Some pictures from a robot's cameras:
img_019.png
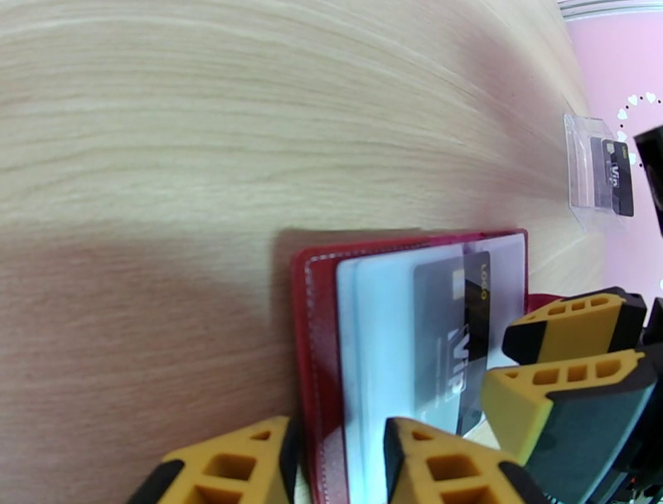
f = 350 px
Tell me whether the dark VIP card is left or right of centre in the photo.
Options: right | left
right
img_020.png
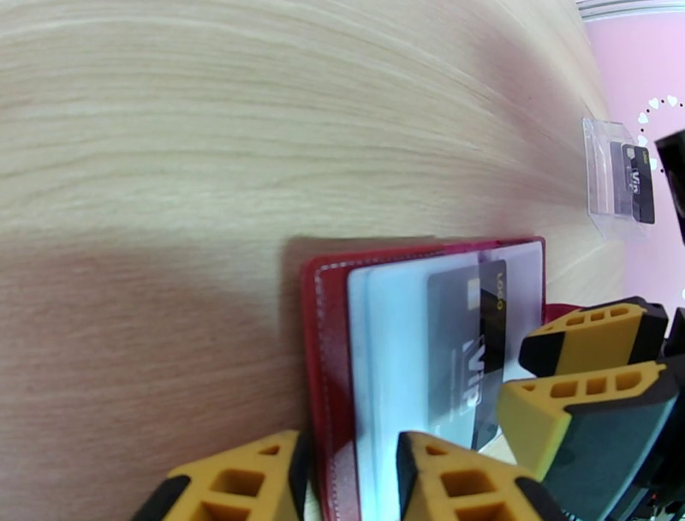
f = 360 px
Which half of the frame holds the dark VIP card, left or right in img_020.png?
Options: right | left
right
